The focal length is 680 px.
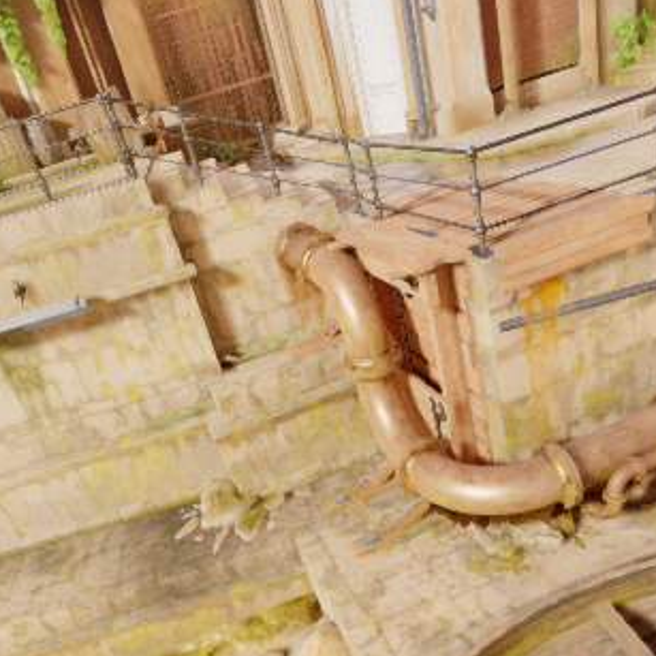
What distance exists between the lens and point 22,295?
29.7 ft

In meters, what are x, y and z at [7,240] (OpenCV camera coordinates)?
(-4.15, -1.07, 8.95)

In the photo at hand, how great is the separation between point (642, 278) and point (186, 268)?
5467 mm

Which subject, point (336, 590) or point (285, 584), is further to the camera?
point (285, 584)

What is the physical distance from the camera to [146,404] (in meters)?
9.80

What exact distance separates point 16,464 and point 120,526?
1.78 metres

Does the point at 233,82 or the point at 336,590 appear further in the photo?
the point at 233,82

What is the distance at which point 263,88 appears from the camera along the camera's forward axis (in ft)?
54.0

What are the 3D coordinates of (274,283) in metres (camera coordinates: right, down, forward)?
(-0.78, -0.56, 9.95)

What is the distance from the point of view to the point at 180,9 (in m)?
15.4

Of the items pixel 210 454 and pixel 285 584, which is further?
pixel 210 454

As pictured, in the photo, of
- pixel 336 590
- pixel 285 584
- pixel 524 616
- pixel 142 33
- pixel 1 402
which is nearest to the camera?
pixel 524 616

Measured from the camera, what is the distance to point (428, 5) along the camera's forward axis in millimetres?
11746

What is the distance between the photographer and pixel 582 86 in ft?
41.7

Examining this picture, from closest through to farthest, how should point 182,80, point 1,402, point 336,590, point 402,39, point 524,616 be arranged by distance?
point 524,616 → point 336,590 → point 1,402 → point 402,39 → point 182,80

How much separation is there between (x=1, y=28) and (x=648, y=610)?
44.8ft

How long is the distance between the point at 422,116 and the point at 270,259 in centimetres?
438

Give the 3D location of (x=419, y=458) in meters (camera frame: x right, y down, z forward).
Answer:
(1.03, 1.51, 7.61)

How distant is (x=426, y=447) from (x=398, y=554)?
4.73 feet

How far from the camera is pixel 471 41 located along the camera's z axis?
1201cm

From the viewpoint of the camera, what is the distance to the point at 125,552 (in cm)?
930

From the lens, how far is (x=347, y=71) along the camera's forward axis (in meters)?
14.4

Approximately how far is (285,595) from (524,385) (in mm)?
4316
